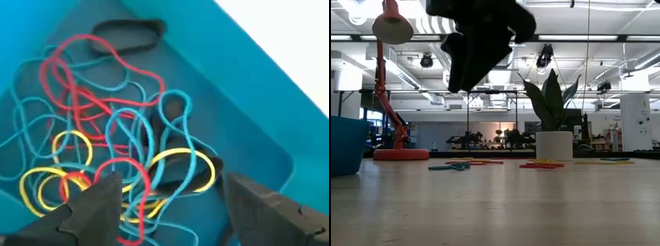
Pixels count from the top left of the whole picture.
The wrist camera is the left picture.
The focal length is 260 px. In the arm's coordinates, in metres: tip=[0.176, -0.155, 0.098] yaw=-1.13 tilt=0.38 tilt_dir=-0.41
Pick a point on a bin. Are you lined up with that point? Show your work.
Bin: at (322, 162)
Going straight down, the gripper lands at: (139, 156)
Offset right in the image: about 0.150 m
Offset up in the image: about -0.011 m
Image right, in the arm's axes = (cos(yaw), sin(yaw)) = (cos(-1.13), sin(-1.13)) = (0.427, -0.904)
Image up, in the arm's axes = (-sin(yaw), cos(yaw)) = (0.904, 0.427)
Move = offset right * image right + offset up * image up = 0.150 * (0.427, -0.904) + (-0.011) * (0.904, 0.427) = (0.054, -0.140) m
New position = tip + move = (0.176, -0.155) + (0.054, -0.140) = (0.230, -0.295) m
Distance to move = sqrt(0.054^2 + (-0.140)^2) = 0.150 m
Lined up (within 0.02 m)? 0.150 >= 0.02, so no
